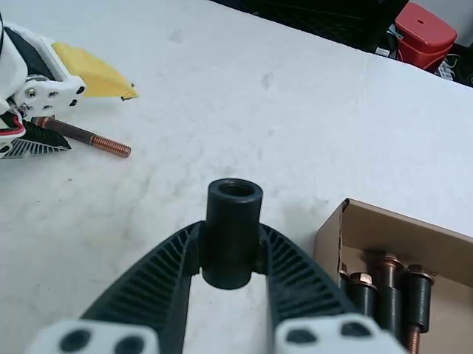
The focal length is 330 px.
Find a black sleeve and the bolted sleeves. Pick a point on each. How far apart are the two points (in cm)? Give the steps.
Black sleeve: at (233, 229), depth ~ 12.2 cm
Bolted sleeves: at (384, 292), depth ~ 22.7 cm
Gap across the image ~ 11.6 cm
Depth gap = 22.7 - 12.2 = 10.5 cm
Distance = sqrt(gap across the image**2 + depth gap**2) = sqrt(11.6**2 + 10.5**2) = 15.6 cm
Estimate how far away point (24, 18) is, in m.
0.34
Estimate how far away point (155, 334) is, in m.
0.07
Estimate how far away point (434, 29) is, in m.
1.26
